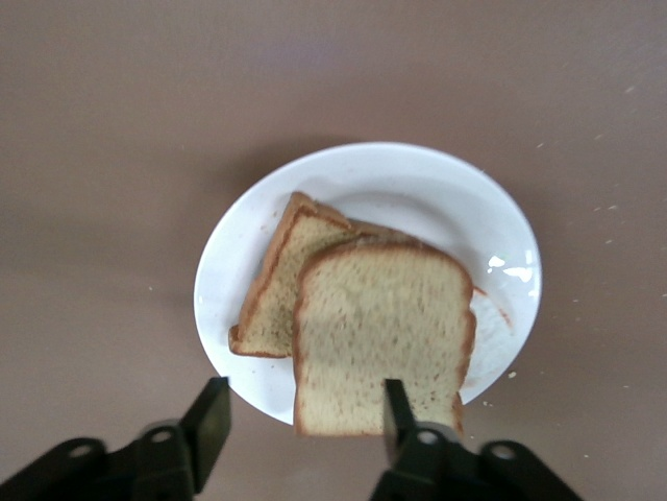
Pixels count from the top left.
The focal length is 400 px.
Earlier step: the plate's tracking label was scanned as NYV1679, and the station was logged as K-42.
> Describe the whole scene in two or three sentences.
A white plate sits on a plain brown surface with slices of bread on it, one of them hanging over the plate's edge. There is a reddish smear on the right side of the plate, and small crumbs are scattered on the table. Two black gripper fingers reach in from the bottom of the view.
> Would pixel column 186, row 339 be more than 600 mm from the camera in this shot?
No.
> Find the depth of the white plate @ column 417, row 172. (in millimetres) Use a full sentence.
The white plate @ column 417, row 172 lies at roughly 228 mm from the camera.
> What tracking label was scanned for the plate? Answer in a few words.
NYV1679
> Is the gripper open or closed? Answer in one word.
Open
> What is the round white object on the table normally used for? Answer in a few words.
Holding or serving food
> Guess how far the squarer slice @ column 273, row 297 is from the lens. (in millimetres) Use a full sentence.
The squarer slice @ column 273, row 297 has a depth from the camera of 248 mm.
